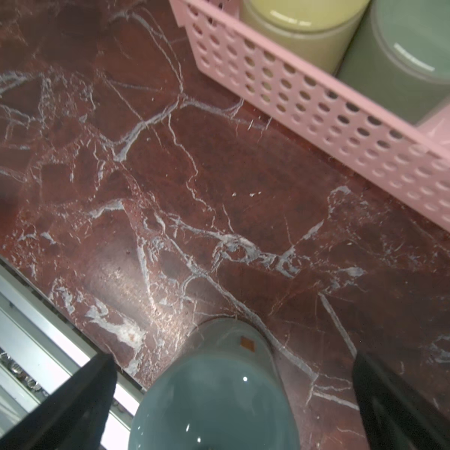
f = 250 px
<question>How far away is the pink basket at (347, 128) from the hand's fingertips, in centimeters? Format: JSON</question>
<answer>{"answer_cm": 15.2}</answer>
